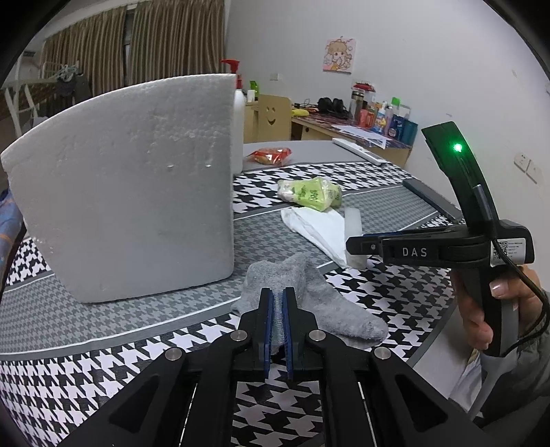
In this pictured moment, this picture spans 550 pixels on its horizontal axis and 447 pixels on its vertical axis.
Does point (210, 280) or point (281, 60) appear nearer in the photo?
point (210, 280)

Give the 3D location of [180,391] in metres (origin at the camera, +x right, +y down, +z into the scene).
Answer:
(-0.033, 0.052, 0.054)

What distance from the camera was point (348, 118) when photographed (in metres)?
1.119

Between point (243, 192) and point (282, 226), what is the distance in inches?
3.67

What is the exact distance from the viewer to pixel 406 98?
0.861 m

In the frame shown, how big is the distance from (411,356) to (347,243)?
0.426 ft

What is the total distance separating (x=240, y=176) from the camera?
34.7cm

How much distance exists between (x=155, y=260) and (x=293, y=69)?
2147 millimetres

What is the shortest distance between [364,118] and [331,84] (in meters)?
0.551

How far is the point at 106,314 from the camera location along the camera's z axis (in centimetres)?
13.5

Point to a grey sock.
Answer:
[309, 292]

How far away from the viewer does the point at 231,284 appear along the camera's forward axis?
0.599 ft

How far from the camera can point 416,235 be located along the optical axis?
128 mm

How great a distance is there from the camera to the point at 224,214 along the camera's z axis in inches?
5.39

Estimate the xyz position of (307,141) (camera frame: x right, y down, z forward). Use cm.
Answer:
(8.9, -28.6, 56.6)

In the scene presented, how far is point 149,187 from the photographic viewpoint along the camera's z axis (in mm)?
102

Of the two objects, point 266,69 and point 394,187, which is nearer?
point 394,187

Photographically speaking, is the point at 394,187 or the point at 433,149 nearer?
the point at 433,149

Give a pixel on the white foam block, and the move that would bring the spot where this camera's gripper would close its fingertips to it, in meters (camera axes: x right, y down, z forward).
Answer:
[131,186], offset (-0.082, -0.065, -0.034)
